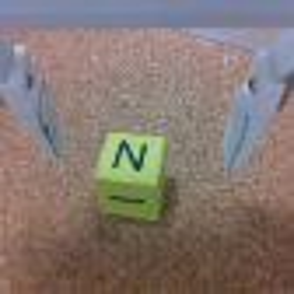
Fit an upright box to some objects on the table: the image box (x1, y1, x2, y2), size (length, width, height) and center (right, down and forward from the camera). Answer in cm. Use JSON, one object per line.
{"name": "yellow-green cube", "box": [94, 133, 164, 220], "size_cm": [3.6, 3.5, 3.4], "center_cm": [-0.7, 1.8, 21.3]}

